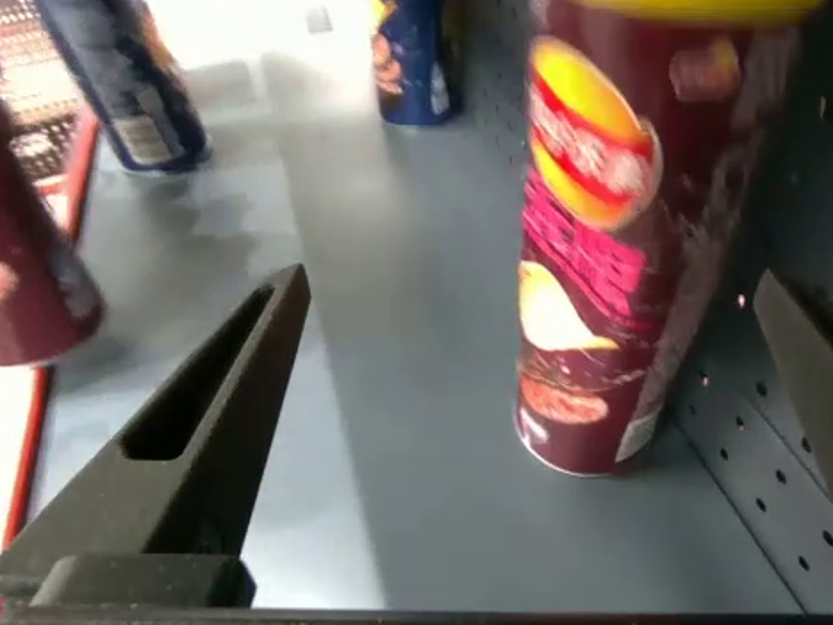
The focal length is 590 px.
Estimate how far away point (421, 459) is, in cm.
27.7
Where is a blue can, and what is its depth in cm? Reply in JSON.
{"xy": [420, 16], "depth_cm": 39.3}
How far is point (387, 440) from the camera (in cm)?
28.4
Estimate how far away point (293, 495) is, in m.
0.27
